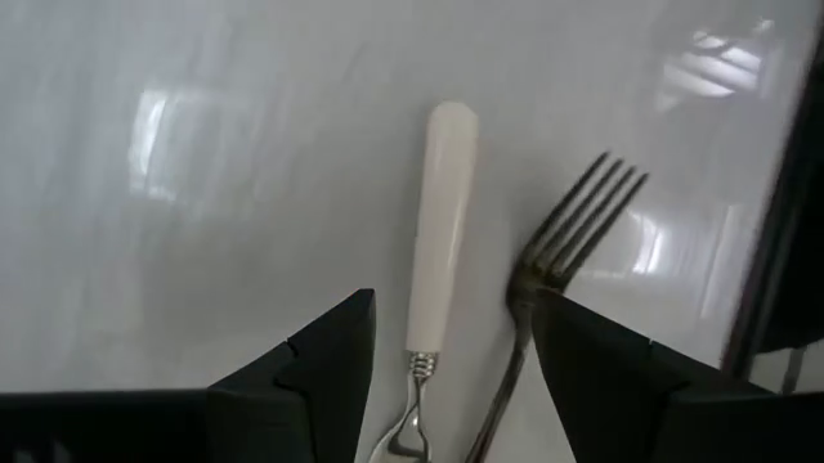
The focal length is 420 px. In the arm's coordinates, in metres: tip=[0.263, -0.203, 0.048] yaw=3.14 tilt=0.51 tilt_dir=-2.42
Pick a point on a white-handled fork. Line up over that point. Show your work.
White-handled fork: at (438, 232)
Spot straight below the gripper: (374, 278)
Offset right in the picture ≈ 0.021 m
Offset up in the picture ≈ 0.019 m
Picture right, in the arm's axes = (cos(yaw), sin(yaw)) = (cos(3.14), sin(3.14)) = (-1.000, 0.002)
Picture up, in the arm's axes = (-sin(yaw), cos(yaw)) = (-0.002, -1.000)
Move = offset right × picture right + offset up × picture up = 0.021 × (-1.000, 0.002) + 0.019 × (-0.002, -1.000) = (-0.021, -0.019) m
Target = tip + move = (0.263, -0.203) + (-0.021, -0.019) = (0.242, -0.222) m
Distance to move = √((-0.021)² + (-0.019)²) = 0.028 m
Already lined up (within 0.02 m)? 0.028 ≥ 0.02, so no
